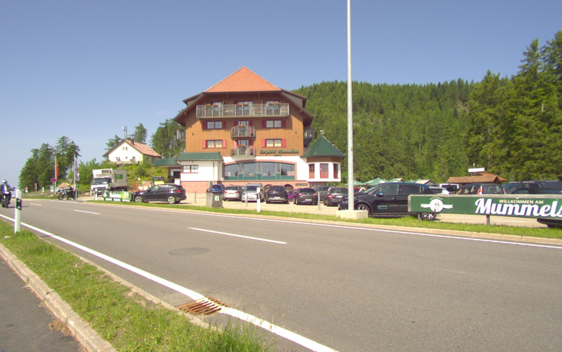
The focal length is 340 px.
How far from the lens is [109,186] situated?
1836 inches

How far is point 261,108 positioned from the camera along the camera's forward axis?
173ft

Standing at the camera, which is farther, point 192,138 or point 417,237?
point 192,138

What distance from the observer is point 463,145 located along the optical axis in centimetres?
5862

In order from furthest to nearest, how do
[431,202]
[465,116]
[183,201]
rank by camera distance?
[465,116], [183,201], [431,202]

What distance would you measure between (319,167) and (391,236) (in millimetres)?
42155

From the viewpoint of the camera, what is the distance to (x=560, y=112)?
144 feet

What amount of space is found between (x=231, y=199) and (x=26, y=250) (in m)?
26.4

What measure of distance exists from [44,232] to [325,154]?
4296 cm

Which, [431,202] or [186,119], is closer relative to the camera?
[431,202]

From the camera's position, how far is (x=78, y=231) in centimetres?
1022

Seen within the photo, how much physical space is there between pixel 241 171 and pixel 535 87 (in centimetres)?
4135

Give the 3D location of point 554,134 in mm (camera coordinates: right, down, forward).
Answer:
(33485, -4921, 44032)

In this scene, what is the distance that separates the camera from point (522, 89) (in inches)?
1864

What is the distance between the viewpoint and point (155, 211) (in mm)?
19768

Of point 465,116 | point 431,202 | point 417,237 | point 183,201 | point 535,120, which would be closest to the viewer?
point 417,237

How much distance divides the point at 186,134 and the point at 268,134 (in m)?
12.8

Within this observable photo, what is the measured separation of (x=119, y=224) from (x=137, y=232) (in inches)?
113

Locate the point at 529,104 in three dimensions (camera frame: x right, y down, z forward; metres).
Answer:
(32.16, -8.98, 46.44)

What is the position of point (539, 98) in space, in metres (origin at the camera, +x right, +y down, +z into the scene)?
(33.34, -9.76, 46.29)

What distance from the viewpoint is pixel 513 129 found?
4909 cm

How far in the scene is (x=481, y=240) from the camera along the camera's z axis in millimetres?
8404

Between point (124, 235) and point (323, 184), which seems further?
point (323, 184)
